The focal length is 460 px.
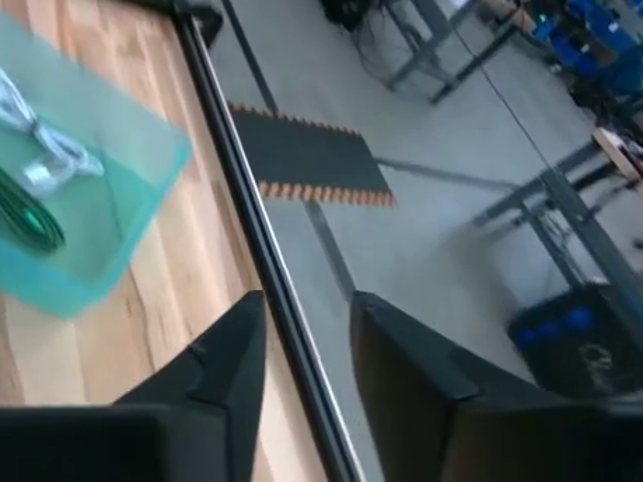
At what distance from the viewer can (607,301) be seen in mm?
2268

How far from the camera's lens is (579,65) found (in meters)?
5.14

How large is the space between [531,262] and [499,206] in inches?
19.72

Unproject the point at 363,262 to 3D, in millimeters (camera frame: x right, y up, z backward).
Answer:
(184, -99, -2118)

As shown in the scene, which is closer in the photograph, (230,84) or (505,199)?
(230,84)

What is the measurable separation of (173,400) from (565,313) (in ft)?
8.70

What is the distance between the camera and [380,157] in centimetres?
278.5

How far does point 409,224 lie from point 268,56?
1.26m

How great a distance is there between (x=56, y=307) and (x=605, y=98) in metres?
5.91

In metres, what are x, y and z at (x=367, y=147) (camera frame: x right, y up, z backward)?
(0.264, 0.551, -2.737)

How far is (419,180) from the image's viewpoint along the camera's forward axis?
9.623 feet

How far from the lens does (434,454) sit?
0.221 feet

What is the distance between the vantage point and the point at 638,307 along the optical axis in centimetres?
236.3

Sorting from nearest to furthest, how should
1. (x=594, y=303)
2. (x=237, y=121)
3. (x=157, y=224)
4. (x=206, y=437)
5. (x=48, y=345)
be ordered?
(x=206, y=437) → (x=48, y=345) → (x=157, y=224) → (x=237, y=121) → (x=594, y=303)

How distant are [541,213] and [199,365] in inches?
125.90

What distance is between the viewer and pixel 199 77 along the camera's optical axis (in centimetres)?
56.1

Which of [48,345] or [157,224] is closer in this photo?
[48,345]

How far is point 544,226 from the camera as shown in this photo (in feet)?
9.54

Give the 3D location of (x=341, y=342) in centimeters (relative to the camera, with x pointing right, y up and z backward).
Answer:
(6.9, -38.7, -175.9)

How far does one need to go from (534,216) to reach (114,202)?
293.9 cm

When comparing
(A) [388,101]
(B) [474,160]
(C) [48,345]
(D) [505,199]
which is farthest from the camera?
(B) [474,160]

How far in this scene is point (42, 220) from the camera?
0.32 m

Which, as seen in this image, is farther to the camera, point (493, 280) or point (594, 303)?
point (493, 280)
